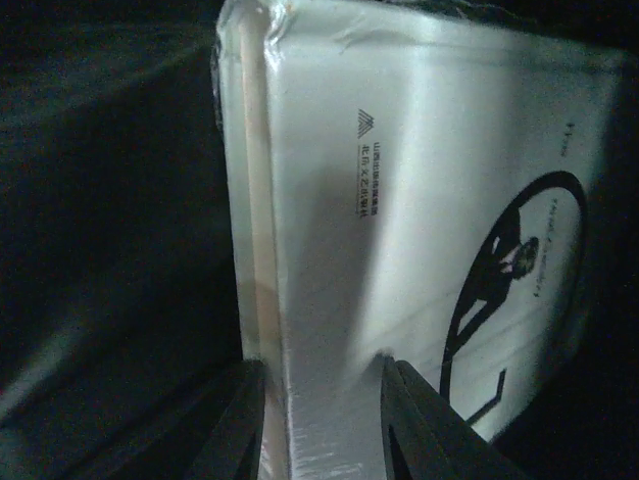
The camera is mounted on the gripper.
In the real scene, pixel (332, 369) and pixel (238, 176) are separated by 49 mm, point to point.
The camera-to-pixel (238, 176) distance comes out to 83 mm.
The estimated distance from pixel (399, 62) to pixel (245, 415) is 80 mm.
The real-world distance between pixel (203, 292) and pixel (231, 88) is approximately 47 mm.
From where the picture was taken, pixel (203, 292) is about 96 mm away.
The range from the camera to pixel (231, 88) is 79 mm.
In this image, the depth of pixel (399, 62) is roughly 84 mm.
